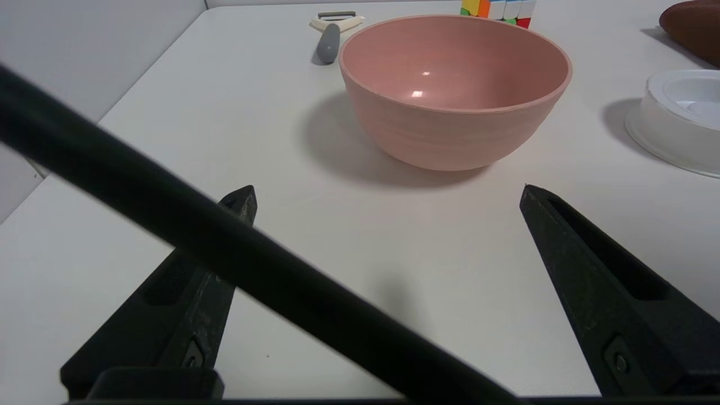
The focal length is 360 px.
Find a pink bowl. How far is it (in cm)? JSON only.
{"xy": [456, 79], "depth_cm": 30.8}
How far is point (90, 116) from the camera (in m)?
0.328
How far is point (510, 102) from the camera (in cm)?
28.3
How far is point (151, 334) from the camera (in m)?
0.066
